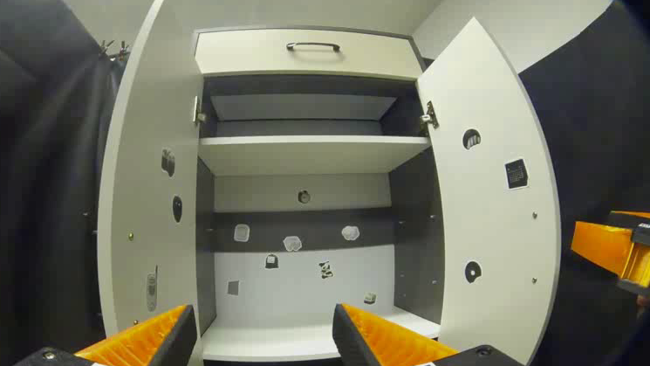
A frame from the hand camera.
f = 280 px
[request] From the camera, how far is the little stickers at <293, 243> in cm?
[reply] 68.3 centimeters.
[request] Between the spot at <245, 352> and the spot at <283, 73>, which is nearer the lens?
[reply] The spot at <245, 352>.
[request] depth check: the spot at <388, 15> beyond the spot at <194, 213>?
[reply] Yep.
[request] Please determine whether the spot at <479, 288> is closer to the camera than the spot at <232, 143>.
[reply] Yep.
[request] Depth estimate for the spot at <455, 167>, please. Report lengths in cm.
[reply] 46.7 centimeters.
[request] If I drew a straight line from the little stickers at <293, 243> to the spot at <455, 167>, how long would it be in cm?
[reply] 43.3 centimeters.
